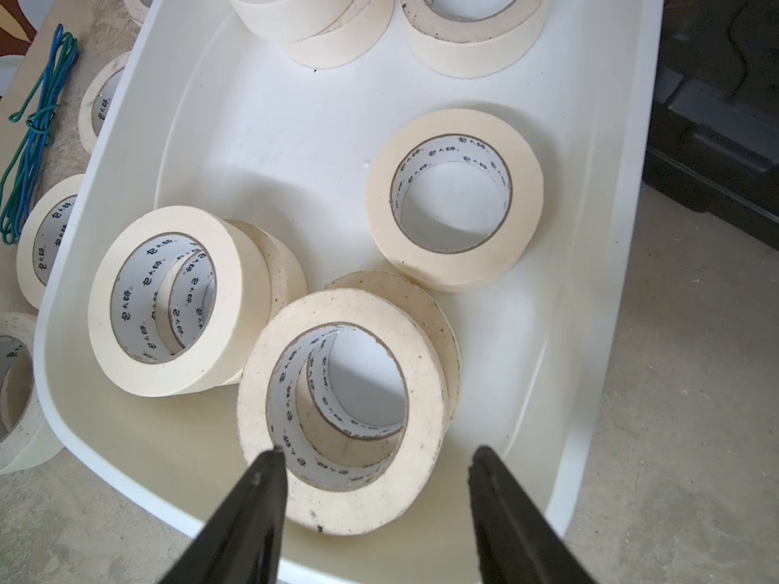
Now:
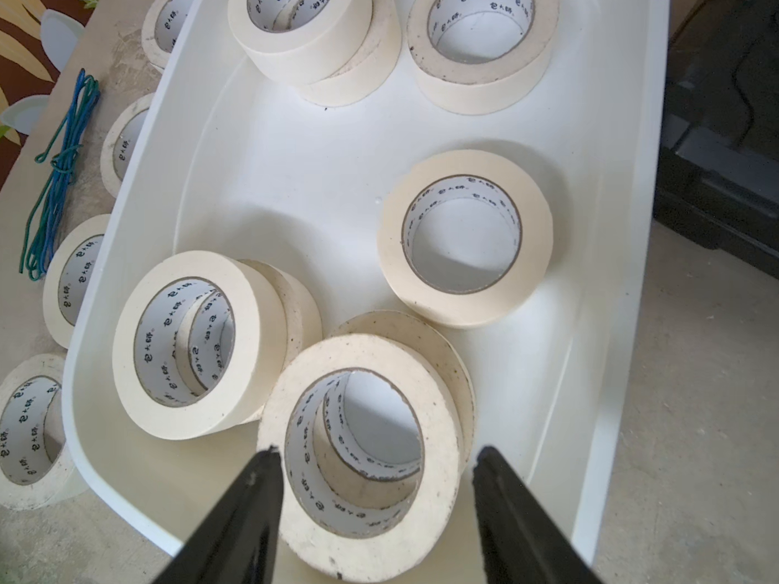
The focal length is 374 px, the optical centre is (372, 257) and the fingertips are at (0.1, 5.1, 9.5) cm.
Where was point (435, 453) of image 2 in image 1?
[419, 406]
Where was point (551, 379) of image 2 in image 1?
[537, 340]
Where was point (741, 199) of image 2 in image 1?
[731, 154]
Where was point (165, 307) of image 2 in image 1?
[144, 265]
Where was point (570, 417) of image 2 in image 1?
[553, 381]
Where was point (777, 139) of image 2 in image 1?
[770, 93]
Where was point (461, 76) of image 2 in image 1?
[454, 34]
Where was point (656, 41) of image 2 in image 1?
[651, 6]
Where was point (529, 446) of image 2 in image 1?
[513, 407]
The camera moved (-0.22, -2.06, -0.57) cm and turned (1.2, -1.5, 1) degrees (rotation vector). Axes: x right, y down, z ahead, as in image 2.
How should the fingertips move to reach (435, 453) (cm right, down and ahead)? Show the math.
Same point in image 1: (419, 406)
Lens distortion: small, but non-square pixels can throw off triangulation
Estimated depth ≈ 19.5 cm
Right of the camera ≈ 3.3 cm
Down from the camera ≈ 9.6 cm
From the fingertips = (right, down, depth) - fingertips = (3.3, 9.6, 19.5) - (0.1, 5.1, 9.5) = (3.2, 4.5, 10.0) cm
If I closed now, would that point be between the fingertips? no
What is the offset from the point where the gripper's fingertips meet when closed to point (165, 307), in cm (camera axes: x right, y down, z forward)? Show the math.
Same point in image 1: (144, 265)
Lens distortion: small, but non-square pixels can throw off triangulation
Estimated depth ≈ 27.7 cm
Right of the camera ≈ -15.4 cm
Down from the camera ≈ 3.4 cm
From the fingertips = (right, down, depth) - fingertips = (-15.4, 3.4, 27.7) - (0.1, 5.1, 9.5) = (-15.5, -1.7, 18.2) cm
If I closed now, would that point be between the fingertips? no
